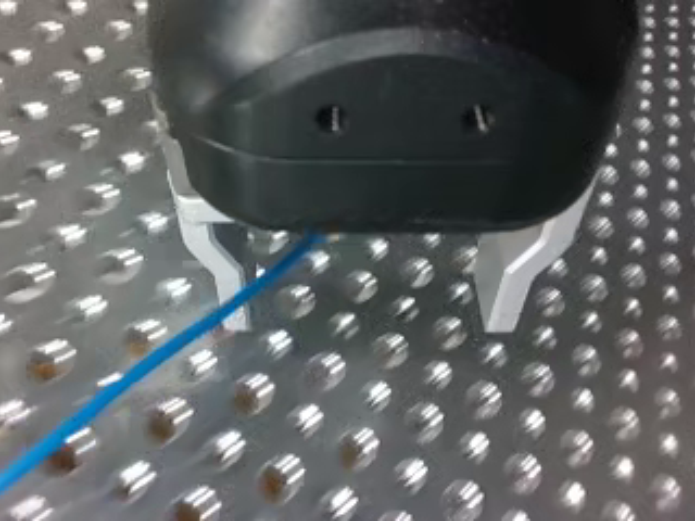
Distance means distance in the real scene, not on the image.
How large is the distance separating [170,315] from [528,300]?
0.107 meters

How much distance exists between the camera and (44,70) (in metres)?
0.181

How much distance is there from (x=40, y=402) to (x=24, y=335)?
0.052 ft

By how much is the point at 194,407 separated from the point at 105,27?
0.122 meters

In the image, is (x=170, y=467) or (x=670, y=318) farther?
(x=670, y=318)

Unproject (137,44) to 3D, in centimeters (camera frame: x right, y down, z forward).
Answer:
(-6.3, -6.5, 19.9)

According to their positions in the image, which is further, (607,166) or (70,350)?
(607,166)

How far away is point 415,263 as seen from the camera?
7.57 inches

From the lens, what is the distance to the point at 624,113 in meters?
0.279

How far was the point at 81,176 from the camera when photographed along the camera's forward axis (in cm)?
16.7

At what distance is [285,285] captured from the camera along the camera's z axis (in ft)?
0.561

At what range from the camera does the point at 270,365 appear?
0.513 ft

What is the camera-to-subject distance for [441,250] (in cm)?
19.9

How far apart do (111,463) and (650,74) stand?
0.282m

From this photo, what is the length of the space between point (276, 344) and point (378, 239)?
0.049 metres

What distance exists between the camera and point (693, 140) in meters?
0.288

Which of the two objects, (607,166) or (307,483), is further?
(607,166)

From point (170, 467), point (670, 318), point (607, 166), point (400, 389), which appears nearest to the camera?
point (170, 467)

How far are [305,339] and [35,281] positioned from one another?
0.210 ft

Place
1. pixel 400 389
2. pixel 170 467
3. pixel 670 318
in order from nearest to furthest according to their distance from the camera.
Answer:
pixel 170 467
pixel 400 389
pixel 670 318

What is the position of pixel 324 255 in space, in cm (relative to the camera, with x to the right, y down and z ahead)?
(-0.6, -0.1, 18.1)

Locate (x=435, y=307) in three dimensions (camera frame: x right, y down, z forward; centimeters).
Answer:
(2.5, 1.3, 18.6)

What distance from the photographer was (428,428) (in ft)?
0.537
